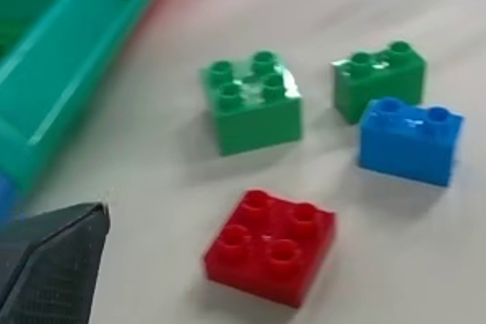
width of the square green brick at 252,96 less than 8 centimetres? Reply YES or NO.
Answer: YES
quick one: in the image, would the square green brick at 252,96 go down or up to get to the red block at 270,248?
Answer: down
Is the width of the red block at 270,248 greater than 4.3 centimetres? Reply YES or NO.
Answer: NO
